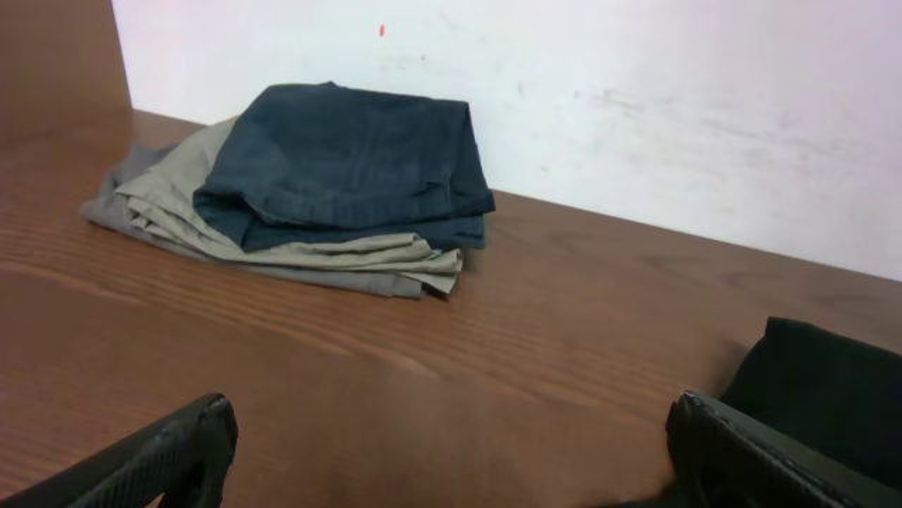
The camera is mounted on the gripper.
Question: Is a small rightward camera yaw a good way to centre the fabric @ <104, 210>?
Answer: No

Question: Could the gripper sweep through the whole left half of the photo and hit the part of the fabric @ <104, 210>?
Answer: Yes

